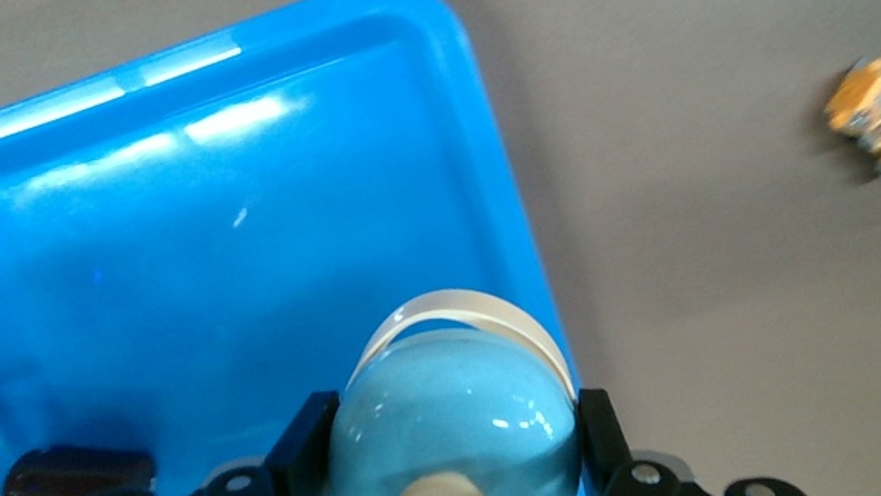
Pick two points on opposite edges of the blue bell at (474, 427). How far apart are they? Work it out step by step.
True span ≈ 5.4 cm
Edges: (333, 427), (576, 427)
Apparent span = 576 - 333 = 243 px
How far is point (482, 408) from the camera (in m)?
0.122
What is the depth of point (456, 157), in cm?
27.3
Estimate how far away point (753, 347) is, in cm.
29.4
